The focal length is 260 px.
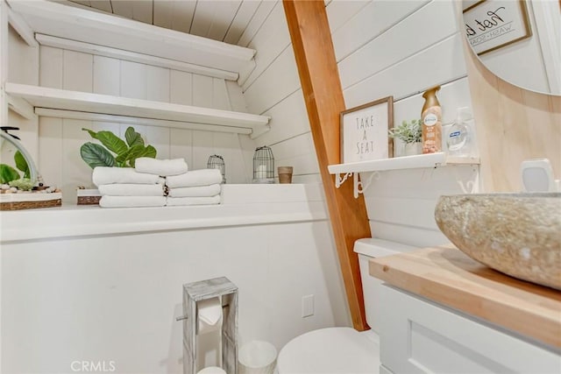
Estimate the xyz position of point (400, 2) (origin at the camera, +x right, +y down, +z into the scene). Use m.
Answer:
(0.40, -0.61, 0.87)

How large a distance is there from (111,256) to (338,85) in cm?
116

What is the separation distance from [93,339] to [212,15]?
5.24ft

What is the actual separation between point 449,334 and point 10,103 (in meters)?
1.72

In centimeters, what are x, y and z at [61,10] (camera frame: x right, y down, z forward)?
(-95, -77, 114)

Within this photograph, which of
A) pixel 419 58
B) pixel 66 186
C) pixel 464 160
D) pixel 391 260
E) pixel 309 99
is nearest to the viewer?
pixel 391 260

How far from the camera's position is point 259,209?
125 centimetres

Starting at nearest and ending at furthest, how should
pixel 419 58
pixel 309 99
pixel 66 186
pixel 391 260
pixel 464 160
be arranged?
1. pixel 391 260
2. pixel 464 160
3. pixel 419 58
4. pixel 309 99
5. pixel 66 186

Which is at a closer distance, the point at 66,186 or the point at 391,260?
the point at 391,260

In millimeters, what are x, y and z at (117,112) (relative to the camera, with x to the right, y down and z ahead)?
(-929, -425, 1495)

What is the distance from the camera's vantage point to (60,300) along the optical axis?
36.2 inches

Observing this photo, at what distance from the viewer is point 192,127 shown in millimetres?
1759

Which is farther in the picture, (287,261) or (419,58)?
(287,261)

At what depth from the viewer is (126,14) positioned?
147 cm

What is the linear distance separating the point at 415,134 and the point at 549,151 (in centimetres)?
32

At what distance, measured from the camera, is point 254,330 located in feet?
4.04

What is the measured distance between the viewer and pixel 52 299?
0.91m

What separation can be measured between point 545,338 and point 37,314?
130cm

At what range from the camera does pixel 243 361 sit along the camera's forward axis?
3.64 feet

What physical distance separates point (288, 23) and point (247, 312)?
1299 millimetres

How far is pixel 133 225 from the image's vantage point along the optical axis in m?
1.02

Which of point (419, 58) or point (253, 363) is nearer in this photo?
point (419, 58)

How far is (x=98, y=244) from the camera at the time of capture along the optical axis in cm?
97
